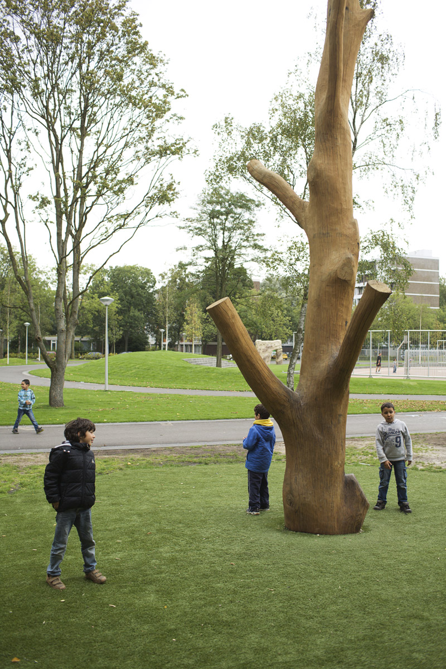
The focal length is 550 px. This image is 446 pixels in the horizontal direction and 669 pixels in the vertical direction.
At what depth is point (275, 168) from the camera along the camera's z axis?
2617 cm

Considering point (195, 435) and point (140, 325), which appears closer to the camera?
point (195, 435)

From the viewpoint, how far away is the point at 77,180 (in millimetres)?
17797

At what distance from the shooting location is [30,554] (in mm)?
5301

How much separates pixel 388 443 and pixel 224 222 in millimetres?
33839

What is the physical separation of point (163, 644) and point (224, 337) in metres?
2.84

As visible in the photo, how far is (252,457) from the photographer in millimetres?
6727

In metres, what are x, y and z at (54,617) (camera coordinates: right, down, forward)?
(-1.21, 2.03, 3.93)

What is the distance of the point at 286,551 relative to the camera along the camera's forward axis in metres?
5.27

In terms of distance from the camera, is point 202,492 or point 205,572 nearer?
point 205,572

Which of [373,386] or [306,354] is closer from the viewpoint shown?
[306,354]

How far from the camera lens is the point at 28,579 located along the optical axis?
4.66 metres

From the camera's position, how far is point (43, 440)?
12977mm

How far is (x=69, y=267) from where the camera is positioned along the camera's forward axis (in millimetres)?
20047

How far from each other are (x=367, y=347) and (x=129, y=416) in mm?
41300

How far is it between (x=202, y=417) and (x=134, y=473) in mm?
7872

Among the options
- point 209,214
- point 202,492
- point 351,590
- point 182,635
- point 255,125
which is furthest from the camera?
point 209,214

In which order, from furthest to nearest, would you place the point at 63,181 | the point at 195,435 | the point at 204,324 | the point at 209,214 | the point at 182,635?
1. the point at 204,324
2. the point at 209,214
3. the point at 63,181
4. the point at 195,435
5. the point at 182,635

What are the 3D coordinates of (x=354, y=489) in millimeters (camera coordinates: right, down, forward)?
(1432, 1693, 5977)

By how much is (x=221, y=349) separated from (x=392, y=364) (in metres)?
15.0

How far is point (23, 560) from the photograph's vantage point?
5.13m

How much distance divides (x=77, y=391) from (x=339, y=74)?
70.9 feet

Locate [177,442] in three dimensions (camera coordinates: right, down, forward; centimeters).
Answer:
(-108, 257, 1297)
